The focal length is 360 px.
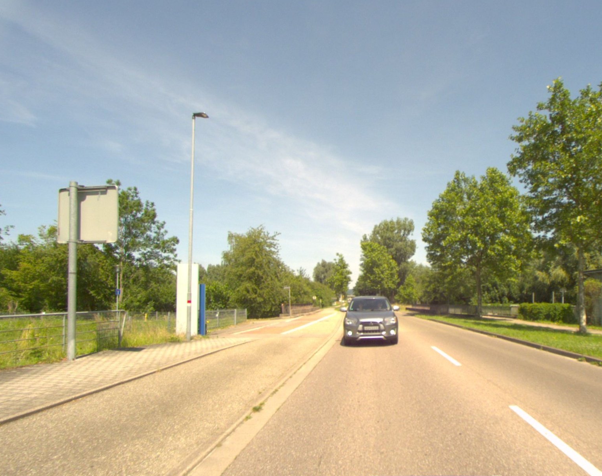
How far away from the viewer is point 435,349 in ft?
34.2

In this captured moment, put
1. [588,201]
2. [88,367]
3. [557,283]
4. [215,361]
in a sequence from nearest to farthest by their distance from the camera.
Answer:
[88,367] < [215,361] < [588,201] < [557,283]

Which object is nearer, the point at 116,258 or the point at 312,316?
the point at 312,316

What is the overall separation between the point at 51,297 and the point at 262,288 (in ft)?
70.1

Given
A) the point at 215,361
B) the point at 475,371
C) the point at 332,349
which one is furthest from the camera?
the point at 332,349

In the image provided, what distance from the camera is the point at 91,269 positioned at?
38.7 m

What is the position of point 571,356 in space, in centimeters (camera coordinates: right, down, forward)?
(745, 316, 824)

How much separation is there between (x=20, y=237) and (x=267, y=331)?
3178 centimetres

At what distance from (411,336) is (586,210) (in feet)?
39.7

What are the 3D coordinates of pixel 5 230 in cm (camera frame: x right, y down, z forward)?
(-3280, -17, 4963)

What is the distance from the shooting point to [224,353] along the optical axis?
34.4 ft

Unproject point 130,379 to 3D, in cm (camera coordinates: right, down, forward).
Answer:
(-319, 276, 735)

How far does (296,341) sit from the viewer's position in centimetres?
1335

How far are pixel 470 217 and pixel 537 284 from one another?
23363mm

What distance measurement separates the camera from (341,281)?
229ft

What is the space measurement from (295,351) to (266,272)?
25.2 meters

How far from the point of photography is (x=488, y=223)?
87.5 feet

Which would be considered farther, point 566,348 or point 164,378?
point 566,348

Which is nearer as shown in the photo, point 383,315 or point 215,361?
point 215,361

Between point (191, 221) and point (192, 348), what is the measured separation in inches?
185

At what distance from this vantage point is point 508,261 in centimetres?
2423

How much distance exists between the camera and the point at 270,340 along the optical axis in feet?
47.5

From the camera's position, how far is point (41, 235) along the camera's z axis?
42.7 metres
